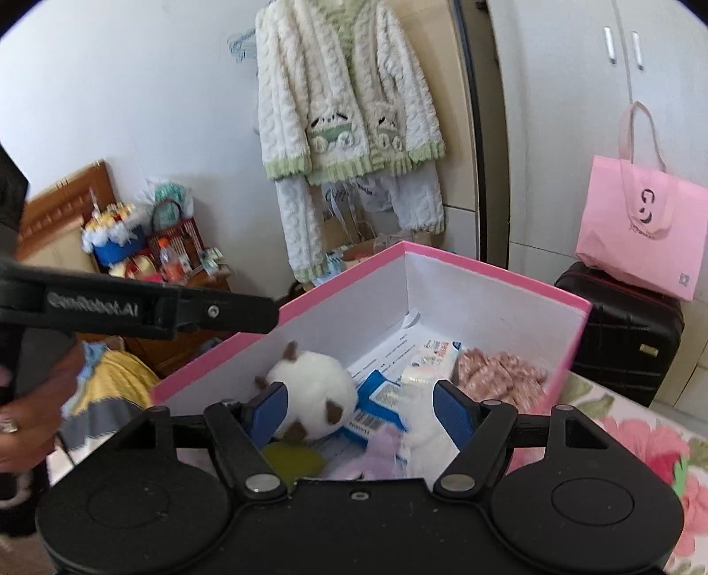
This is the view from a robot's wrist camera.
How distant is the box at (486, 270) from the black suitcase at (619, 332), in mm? 520
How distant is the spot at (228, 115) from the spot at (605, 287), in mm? 1422
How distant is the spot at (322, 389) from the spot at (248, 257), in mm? 1323
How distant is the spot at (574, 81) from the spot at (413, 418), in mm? 828
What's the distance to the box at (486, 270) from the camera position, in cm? 27.4
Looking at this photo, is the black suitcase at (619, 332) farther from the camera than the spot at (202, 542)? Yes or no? Yes
